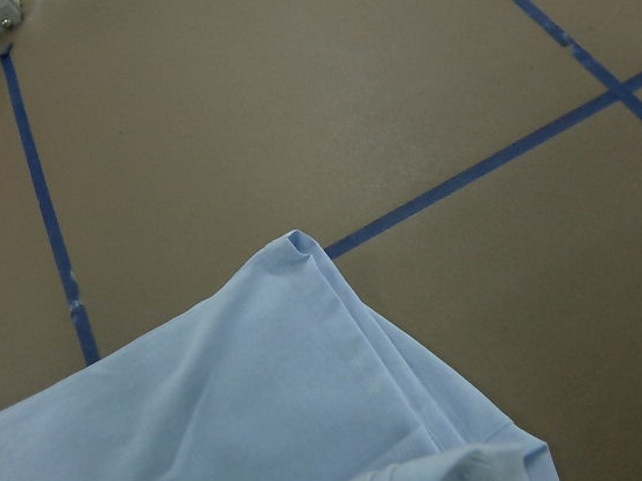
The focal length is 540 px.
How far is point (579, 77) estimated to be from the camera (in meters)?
0.374

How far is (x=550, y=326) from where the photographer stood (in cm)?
30.6

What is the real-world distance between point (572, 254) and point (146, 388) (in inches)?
10.75

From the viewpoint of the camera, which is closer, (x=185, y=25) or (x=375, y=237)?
(x=375, y=237)

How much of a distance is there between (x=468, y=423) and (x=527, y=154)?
180 millimetres

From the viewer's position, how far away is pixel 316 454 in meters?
0.298

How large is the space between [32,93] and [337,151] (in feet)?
0.950

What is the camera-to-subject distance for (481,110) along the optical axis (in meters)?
0.379

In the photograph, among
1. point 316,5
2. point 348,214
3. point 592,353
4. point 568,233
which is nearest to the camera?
point 592,353

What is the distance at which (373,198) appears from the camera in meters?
0.365

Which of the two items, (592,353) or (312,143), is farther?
(312,143)

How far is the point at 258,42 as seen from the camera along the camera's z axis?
0.454m

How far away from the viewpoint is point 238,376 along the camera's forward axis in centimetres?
32.7

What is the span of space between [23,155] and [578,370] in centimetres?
44.0

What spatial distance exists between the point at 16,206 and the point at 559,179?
1.308ft

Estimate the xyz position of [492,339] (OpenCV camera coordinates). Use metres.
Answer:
(0.099, 0.057, 0.309)

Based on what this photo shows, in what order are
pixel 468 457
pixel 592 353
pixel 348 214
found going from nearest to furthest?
1. pixel 468 457
2. pixel 592 353
3. pixel 348 214

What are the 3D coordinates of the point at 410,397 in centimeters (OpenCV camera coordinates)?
(5.0, 8.8, 30.0)

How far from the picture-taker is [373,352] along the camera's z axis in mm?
316

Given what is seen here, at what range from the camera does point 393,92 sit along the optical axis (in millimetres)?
402

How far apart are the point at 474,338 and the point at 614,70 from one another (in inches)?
8.59

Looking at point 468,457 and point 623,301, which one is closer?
point 468,457

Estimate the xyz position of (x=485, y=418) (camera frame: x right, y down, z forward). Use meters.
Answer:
(0.089, 0.097, 0.290)
